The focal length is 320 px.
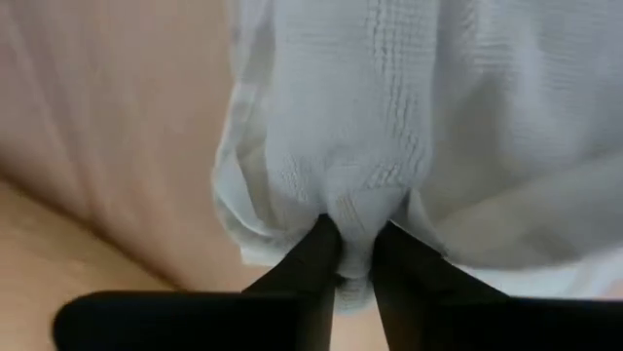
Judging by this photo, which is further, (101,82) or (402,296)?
(101,82)

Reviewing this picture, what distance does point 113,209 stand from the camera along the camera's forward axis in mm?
166

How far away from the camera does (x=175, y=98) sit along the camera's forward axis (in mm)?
145

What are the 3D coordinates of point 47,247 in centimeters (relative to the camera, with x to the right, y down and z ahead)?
(-12.7, 3.3, 14.8)

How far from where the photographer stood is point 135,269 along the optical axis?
0.167m

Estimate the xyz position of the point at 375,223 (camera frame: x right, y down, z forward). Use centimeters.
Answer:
(1.8, 1.3, 9.1)

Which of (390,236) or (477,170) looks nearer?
(390,236)

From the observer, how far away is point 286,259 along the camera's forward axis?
0.239 ft

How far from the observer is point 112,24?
0.447 feet

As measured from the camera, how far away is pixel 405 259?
0.072 m

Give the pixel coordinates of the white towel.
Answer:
(390,127)

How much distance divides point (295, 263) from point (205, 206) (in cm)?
10.4

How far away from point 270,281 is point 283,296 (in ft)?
0.093

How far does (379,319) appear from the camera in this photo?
17.4cm

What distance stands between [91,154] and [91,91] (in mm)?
32

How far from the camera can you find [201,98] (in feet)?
0.472

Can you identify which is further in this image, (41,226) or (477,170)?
(41,226)

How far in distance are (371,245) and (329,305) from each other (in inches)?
0.83
